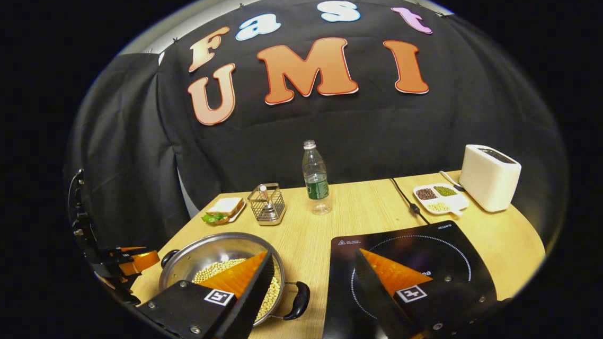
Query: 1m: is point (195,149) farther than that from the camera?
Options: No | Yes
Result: No
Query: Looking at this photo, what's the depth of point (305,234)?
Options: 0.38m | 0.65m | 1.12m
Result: 0.38m
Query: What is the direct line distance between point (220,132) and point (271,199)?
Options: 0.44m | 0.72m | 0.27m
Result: 0.44m
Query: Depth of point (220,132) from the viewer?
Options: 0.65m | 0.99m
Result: 0.65m
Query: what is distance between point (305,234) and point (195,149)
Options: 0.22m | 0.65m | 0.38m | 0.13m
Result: 0.65m
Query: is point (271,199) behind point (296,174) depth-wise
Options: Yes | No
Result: No
